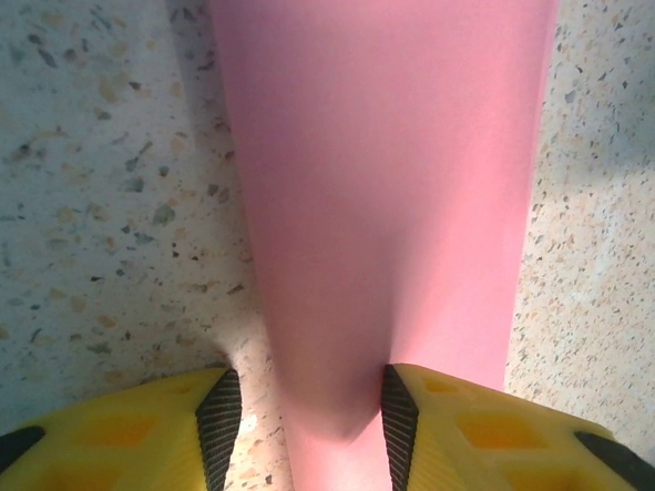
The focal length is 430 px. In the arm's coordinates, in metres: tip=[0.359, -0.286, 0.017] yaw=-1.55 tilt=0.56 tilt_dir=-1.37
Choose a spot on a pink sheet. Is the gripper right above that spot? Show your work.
Pink sheet: pixel (385, 80)
Where the gripper would land: (296, 371)
Gap right in the image ≈ 0.018 m
Gap up in the image ≈ 0.061 m
Image right, in the arm's axes = (cos(yaw), sin(yaw)) = (cos(-1.55), sin(-1.55)) = (0.021, -1.000)
Image up, in the arm's axes = (-sin(yaw), cos(yaw)) = (1.000, 0.021)
Move = gap right * image right + gap up * image up = 0.018 * (0.021, -1.000) + 0.061 * (1.000, 0.021) = (0.061, -0.017) m
New position = tip + move = (0.359, -0.286) + (0.061, -0.017) = (0.420, -0.303) m
Length of the move = sqrt(0.061^2 + (-0.017)^2) = 0.063 m
Lined up (within 0.02 m)? 0.063 >= 0.02, so no
